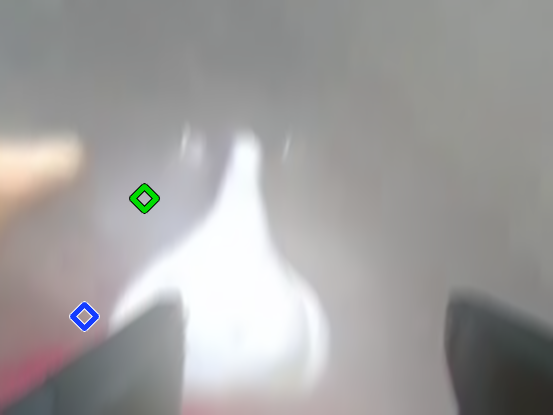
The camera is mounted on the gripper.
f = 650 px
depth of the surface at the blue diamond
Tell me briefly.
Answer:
Approximately 7.9 inches.
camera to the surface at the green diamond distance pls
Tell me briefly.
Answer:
About 7.7 inches from the camera.
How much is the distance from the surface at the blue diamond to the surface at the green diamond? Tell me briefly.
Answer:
About 1.7 inches apart.
